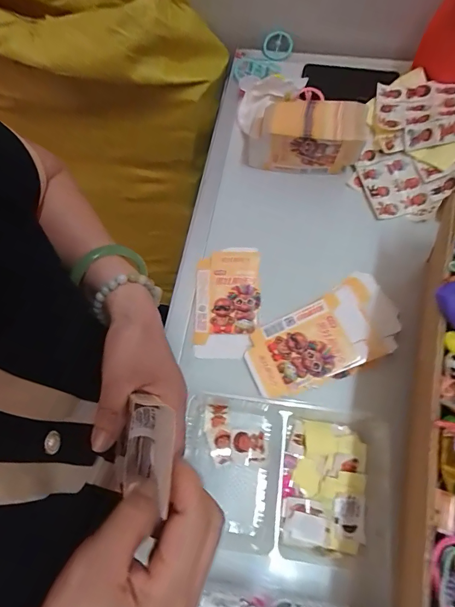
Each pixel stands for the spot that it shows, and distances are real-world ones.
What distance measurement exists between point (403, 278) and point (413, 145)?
187mm

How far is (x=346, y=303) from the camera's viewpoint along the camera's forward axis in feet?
1.448

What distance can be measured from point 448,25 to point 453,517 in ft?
1.876

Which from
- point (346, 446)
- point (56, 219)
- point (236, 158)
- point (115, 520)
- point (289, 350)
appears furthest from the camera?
point (236, 158)

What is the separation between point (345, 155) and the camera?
49.3cm

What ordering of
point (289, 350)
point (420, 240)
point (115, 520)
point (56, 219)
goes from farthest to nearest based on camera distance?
point (420, 240), point (289, 350), point (56, 219), point (115, 520)

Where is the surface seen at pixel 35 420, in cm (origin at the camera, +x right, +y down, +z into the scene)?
(-13.8, 8.4, 26.1)

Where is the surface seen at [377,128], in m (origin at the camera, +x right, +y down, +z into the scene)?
(0.219, -0.256, 0.530)

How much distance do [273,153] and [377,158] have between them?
0.526ft

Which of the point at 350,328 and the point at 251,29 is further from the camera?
the point at 251,29

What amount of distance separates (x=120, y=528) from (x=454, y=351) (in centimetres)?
28.5

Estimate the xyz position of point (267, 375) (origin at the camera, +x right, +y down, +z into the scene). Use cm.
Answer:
(4.6, 8.5, 42.4)

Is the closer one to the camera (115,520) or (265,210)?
(115,520)

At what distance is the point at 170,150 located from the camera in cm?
70.8

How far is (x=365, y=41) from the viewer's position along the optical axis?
577mm

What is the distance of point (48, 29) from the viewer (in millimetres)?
535

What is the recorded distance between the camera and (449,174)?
48.9 cm

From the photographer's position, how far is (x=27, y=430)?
256mm

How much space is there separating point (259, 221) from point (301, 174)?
11.9 cm

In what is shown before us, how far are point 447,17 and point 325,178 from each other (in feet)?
0.785

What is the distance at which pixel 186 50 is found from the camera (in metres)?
0.545

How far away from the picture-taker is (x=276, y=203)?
60.1 cm
